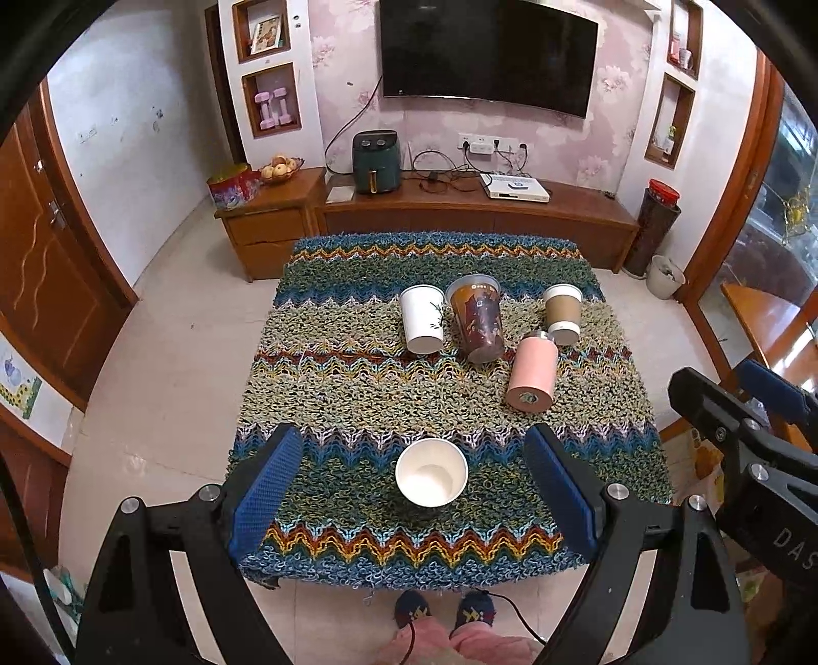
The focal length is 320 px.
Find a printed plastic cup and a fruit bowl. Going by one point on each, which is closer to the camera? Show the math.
Printed plastic cup: at (422, 303), depth ≈ 45.4 cm
Fruit bowl: at (274, 178), depth ≈ 126.1 cm
Depths: 45.4 < 126.1
Closer: printed plastic cup
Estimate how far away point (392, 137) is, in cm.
123.4
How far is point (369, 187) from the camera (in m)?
1.34
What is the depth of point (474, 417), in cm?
41.4
